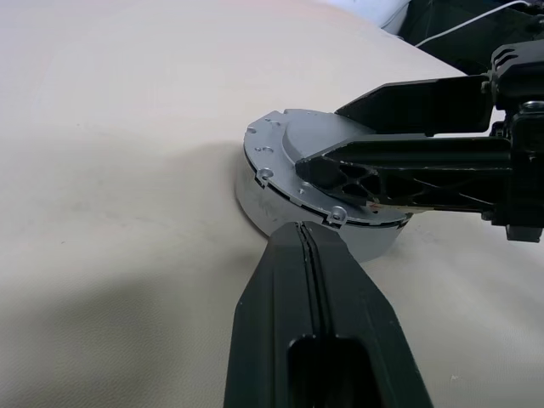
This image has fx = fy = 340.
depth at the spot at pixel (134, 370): 0.102 metres.
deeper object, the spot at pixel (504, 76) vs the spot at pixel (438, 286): The spot at pixel (438, 286).
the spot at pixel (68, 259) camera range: 0.121 metres.
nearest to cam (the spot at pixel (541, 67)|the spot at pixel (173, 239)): The spot at pixel (541, 67).
